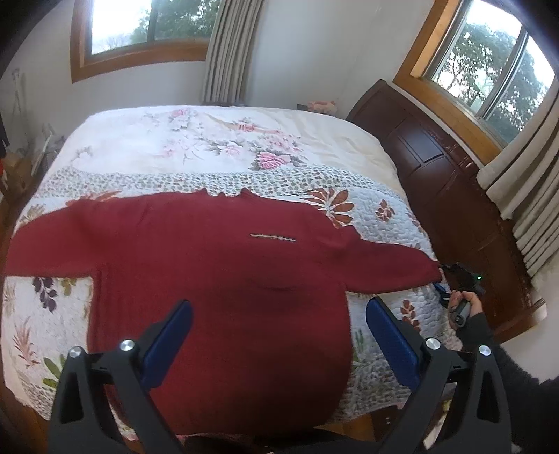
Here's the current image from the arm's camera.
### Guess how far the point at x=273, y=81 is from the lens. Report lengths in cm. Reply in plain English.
The range from the camera to the point at x=273, y=81 is 160.1 cm.

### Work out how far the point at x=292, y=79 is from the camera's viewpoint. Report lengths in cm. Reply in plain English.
The camera is separated from the point at x=292, y=79 by 160.4 cm.

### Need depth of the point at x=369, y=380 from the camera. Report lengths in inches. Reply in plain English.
From the viewpoint of this photo, the point at x=369, y=380 is 15.9 in away.

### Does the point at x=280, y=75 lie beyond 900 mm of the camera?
Yes.

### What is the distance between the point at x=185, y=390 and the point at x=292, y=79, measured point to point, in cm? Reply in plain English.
Measured point to point, the point at x=185, y=390 and the point at x=292, y=79 are 221.2 cm apart.

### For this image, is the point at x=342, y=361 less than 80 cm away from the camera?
Yes.

